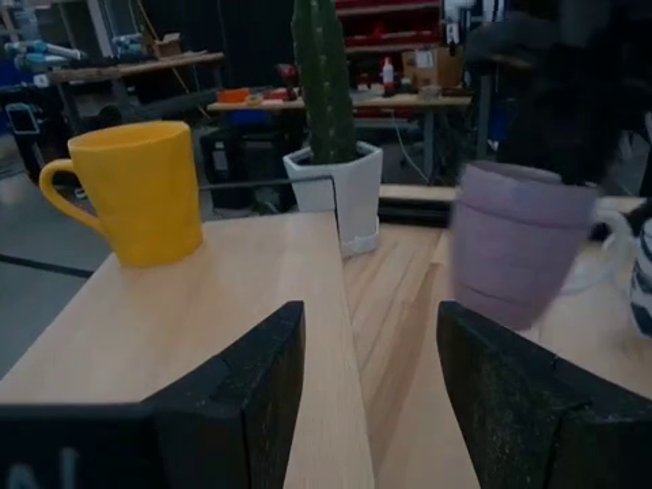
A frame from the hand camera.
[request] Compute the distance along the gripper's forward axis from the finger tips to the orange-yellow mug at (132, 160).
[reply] Around 208 mm.
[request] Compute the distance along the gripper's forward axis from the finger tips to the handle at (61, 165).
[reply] Around 226 mm.
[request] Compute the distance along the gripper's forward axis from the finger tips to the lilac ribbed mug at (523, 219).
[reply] Around 172 mm.
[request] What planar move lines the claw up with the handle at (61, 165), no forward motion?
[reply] Left: 215 mm, up: 4 mm.
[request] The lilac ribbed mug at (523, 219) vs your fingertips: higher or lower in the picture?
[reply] Higher.
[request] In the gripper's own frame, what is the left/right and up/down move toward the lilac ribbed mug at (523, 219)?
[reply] Right: 107 mm, down: 22 mm.
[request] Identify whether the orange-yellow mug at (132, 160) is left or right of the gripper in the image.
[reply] Left.
